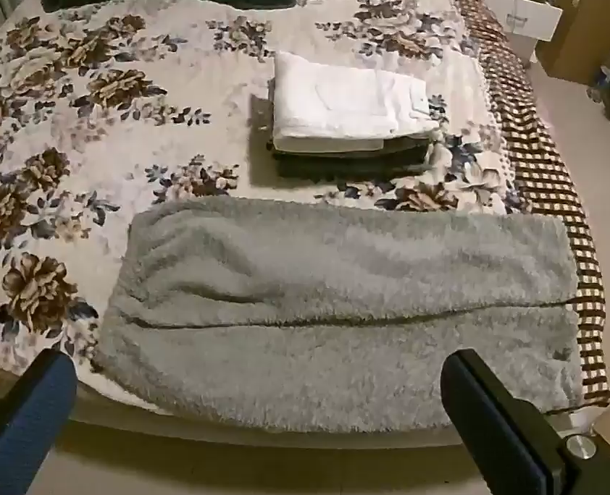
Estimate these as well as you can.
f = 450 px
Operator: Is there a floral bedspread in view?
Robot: Yes.
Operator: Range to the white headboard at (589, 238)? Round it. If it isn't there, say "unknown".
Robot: unknown
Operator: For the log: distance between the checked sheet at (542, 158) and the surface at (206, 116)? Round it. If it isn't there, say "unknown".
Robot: 33 inches.
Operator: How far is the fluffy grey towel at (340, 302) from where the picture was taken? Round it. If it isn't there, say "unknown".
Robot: 30 inches.
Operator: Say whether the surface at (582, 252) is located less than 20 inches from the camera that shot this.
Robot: No.
